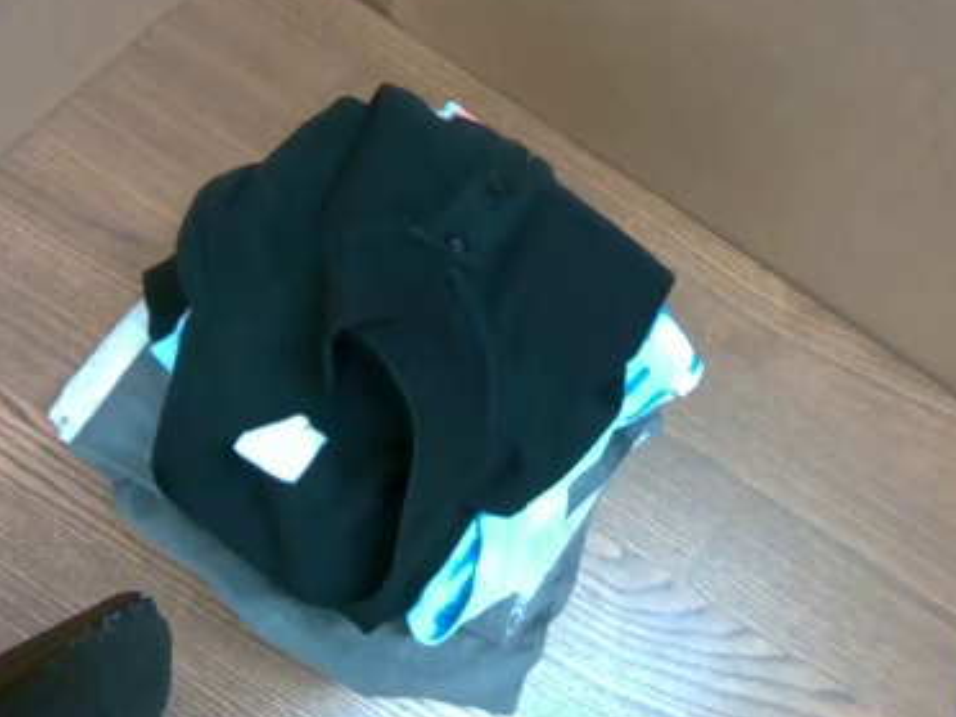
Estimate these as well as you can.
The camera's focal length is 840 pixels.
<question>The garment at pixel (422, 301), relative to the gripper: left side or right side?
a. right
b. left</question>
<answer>b. left</answer>
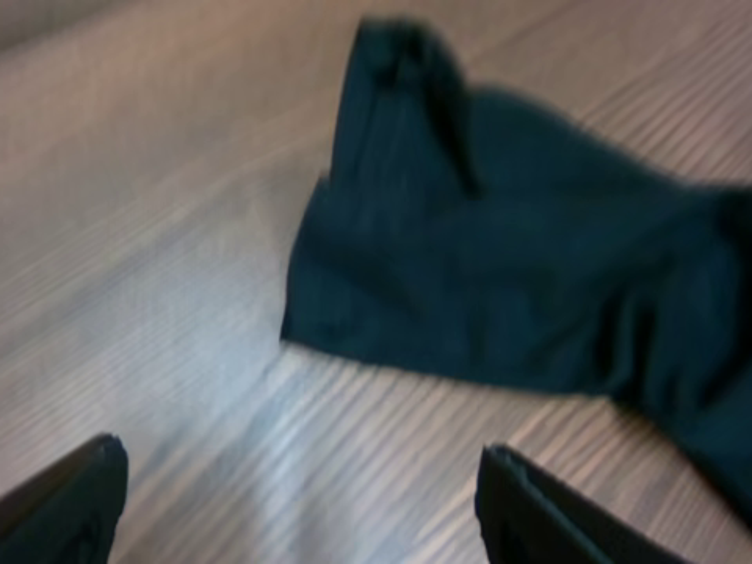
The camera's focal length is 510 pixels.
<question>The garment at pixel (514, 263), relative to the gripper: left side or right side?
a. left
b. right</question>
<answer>b. right</answer>
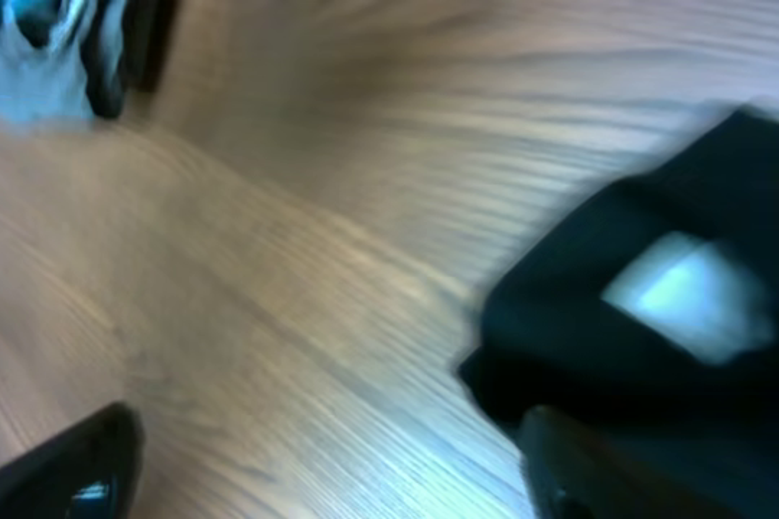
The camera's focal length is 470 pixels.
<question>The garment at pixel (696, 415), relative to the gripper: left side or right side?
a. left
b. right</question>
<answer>b. right</answer>
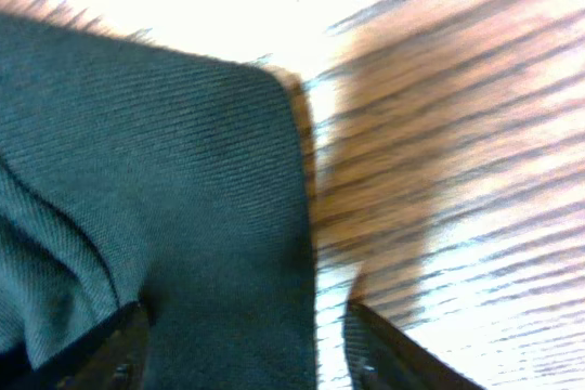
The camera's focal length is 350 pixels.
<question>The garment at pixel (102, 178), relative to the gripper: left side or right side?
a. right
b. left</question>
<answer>b. left</answer>
